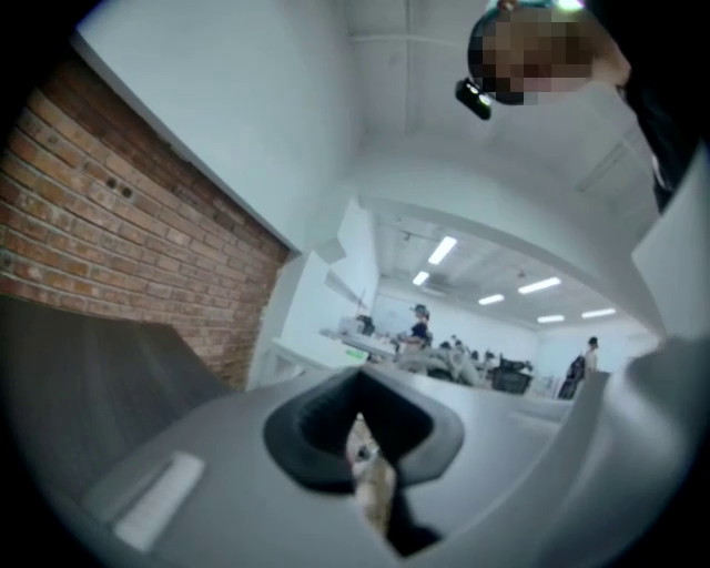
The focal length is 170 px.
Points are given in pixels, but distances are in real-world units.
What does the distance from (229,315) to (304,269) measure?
58.7 cm

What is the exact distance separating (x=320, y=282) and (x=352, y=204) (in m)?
0.726

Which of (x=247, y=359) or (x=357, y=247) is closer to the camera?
(x=247, y=359)

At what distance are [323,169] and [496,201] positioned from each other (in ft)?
5.064

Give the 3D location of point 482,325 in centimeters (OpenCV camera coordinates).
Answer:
(432.5, 138.6, 486.2)

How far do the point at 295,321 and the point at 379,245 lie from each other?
3.381m

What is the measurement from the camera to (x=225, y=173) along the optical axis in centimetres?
48.5

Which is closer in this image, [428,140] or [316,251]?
[316,251]

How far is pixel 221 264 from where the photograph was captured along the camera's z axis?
720 mm

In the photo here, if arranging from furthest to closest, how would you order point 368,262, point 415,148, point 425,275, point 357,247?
1. point 425,275
2. point 368,262
3. point 357,247
4. point 415,148

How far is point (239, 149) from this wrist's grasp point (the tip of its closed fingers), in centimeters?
87.0

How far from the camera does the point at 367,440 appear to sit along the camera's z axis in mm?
1151

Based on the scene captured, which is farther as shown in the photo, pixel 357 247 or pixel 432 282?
pixel 432 282

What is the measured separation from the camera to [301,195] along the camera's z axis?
38.84 inches

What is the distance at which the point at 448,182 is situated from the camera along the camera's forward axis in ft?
4.170

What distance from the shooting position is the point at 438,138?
1.409m

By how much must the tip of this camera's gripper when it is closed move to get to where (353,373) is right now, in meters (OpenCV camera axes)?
(-0.010, 0.004, -0.009)

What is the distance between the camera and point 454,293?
515.5cm

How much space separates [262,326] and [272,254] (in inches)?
21.36

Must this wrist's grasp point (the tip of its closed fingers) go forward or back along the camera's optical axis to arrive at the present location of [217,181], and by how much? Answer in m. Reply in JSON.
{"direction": "forward", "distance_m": 0.387}

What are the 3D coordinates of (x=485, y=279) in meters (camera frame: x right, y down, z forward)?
(3.441, -0.168, 3.797)

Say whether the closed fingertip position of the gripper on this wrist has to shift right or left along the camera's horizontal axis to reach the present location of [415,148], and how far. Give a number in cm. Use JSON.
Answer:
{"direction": "right", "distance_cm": 61.6}

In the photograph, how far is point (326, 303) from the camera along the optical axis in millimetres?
2276

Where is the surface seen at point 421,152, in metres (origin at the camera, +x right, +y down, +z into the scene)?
(0.668, -1.366, 1.385)

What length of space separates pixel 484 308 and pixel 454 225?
521.4 centimetres

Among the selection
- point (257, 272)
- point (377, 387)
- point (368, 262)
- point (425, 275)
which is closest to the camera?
point (377, 387)

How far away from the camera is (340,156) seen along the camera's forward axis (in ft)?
4.089
